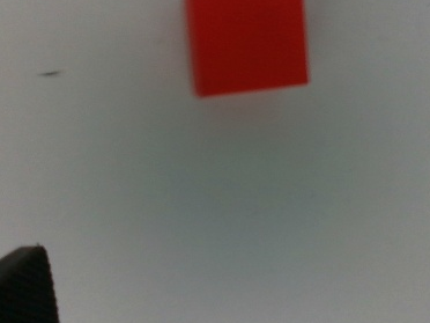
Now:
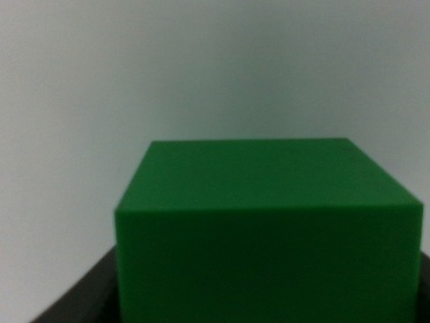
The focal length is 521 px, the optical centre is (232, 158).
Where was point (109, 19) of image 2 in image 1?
out of view
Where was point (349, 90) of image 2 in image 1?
out of view
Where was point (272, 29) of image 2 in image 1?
out of view
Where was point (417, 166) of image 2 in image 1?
out of view
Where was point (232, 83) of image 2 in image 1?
out of view
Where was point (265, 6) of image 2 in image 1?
out of view
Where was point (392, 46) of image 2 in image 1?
out of view
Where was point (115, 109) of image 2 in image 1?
out of view
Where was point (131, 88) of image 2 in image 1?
out of view
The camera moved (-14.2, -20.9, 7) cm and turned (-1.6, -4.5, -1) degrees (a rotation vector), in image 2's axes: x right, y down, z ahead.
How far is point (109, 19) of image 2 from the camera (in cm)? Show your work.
Match in image 1: out of view, so can't triangulate
Estimated depth ≈ 16.7 cm
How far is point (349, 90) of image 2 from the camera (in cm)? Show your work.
Match in image 1: out of view, so can't triangulate
Estimated depth ≈ 17.4 cm
